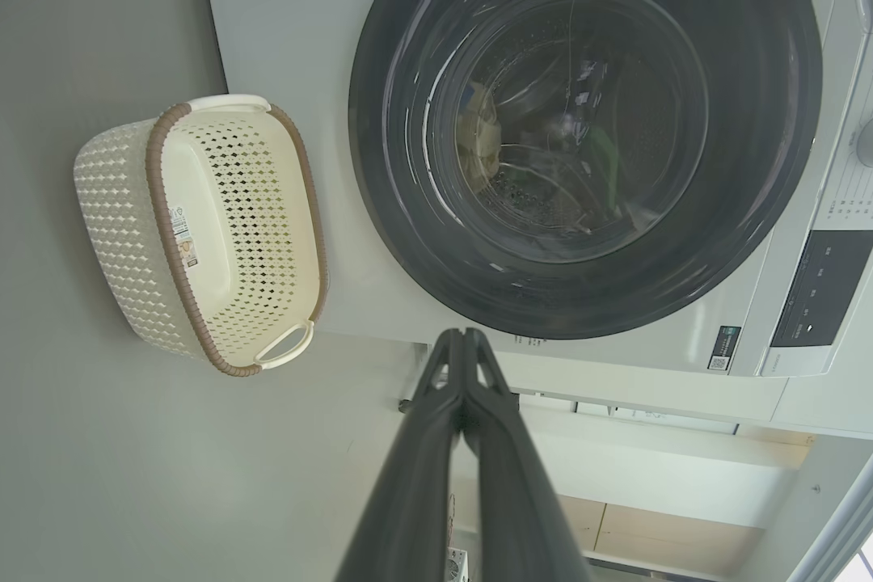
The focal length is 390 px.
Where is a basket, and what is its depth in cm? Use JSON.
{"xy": [191, 176], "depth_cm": 48.4}
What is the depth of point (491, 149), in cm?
49.7
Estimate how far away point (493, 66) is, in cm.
45.5
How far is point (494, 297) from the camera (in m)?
0.483
